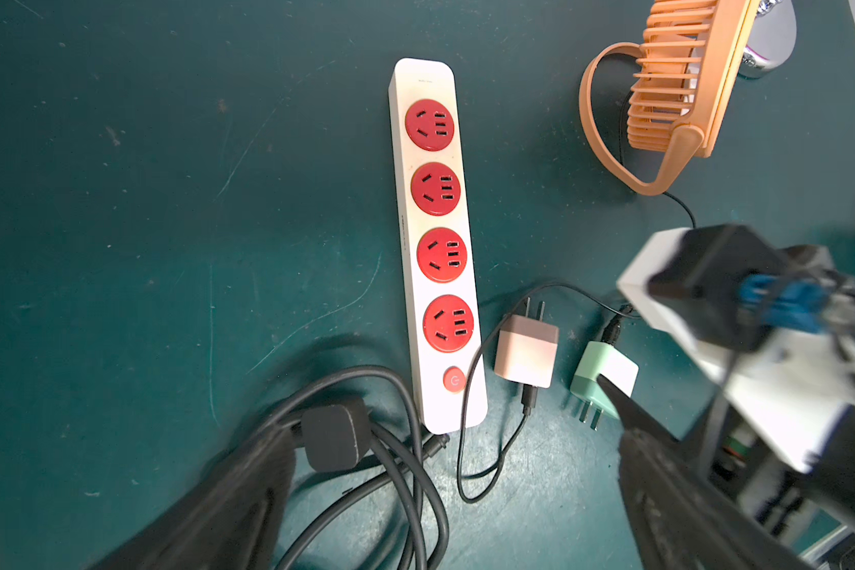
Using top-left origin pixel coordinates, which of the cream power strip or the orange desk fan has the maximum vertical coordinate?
the cream power strip
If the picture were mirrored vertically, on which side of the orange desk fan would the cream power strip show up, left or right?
left
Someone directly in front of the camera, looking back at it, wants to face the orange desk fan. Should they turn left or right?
left
